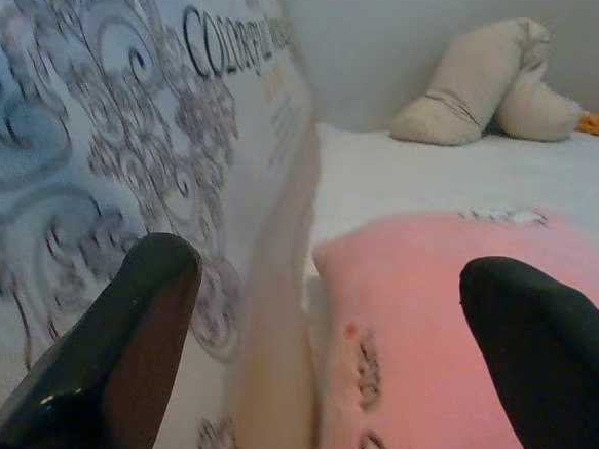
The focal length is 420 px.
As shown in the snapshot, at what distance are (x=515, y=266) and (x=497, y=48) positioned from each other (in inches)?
43.27

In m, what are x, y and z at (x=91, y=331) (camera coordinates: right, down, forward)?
(-0.032, 0.016, 0.064)

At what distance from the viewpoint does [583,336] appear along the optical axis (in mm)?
67

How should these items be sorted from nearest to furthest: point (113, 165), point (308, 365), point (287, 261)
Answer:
point (113, 165) < point (308, 365) < point (287, 261)

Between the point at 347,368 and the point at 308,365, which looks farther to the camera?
the point at 308,365

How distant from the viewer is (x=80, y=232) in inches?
6.82

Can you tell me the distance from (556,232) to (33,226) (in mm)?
363

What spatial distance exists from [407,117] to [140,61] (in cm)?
90.8

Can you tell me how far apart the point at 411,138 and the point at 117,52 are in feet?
3.010

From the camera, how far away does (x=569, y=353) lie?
0.220ft

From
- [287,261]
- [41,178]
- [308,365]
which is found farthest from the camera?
[287,261]

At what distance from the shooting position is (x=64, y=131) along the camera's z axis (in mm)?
176

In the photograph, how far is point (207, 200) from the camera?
0.324 meters

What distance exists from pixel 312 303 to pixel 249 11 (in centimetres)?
40.6

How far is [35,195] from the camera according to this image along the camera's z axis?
154mm

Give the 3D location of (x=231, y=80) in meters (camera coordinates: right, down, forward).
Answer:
(-0.069, -0.146, 0.428)

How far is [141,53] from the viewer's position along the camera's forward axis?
0.838 ft

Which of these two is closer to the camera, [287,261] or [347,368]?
[347,368]

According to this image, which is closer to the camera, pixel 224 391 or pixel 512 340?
pixel 512 340

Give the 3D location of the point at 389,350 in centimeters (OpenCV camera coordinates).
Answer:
(5.2, 7.3, 24.1)

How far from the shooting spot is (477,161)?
0.917 metres

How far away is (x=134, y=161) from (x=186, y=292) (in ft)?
0.511

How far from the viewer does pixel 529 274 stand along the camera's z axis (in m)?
0.088
